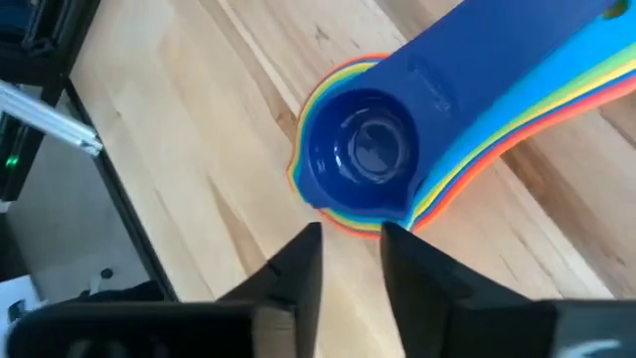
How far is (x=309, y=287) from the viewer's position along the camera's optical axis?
7.1 cm

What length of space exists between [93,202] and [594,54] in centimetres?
247.2

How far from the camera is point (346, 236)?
0.220 metres

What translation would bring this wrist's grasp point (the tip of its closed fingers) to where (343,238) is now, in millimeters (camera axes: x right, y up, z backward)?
(3, -21, -112)

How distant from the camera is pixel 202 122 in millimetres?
281

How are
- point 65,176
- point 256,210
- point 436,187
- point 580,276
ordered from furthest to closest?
1. point 65,176
2. point 256,210
3. point 580,276
4. point 436,187

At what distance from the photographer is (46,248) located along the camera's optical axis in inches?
97.88

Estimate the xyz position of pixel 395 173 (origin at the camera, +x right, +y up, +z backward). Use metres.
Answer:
(0.031, 0.003, -0.138)

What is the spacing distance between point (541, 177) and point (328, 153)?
108 mm

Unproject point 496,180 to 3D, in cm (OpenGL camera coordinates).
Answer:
(9.2, 0.0, -17.0)

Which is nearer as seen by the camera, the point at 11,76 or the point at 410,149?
the point at 410,149

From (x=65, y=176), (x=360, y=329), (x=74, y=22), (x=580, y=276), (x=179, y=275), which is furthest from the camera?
(x=65, y=176)

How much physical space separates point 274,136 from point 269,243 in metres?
0.084

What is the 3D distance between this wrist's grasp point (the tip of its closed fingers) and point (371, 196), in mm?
35

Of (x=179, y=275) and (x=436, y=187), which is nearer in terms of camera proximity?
(x=436, y=187)

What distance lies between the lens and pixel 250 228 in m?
0.265

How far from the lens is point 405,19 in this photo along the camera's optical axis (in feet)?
0.607

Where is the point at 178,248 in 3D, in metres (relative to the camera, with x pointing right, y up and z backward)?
(-0.144, -0.067, -0.319)

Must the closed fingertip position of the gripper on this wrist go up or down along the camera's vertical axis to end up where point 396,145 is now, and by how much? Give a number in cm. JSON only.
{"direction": "up", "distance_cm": 3.3}

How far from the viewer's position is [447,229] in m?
0.186

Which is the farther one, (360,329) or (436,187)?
(360,329)

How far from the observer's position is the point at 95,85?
363 millimetres

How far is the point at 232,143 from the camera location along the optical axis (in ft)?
0.869

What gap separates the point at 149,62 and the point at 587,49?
13.20 inches

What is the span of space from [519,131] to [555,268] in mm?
90

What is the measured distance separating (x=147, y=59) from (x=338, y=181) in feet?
0.882

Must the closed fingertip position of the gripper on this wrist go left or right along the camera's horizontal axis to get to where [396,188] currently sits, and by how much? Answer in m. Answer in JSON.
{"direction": "right", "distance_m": 0.020}
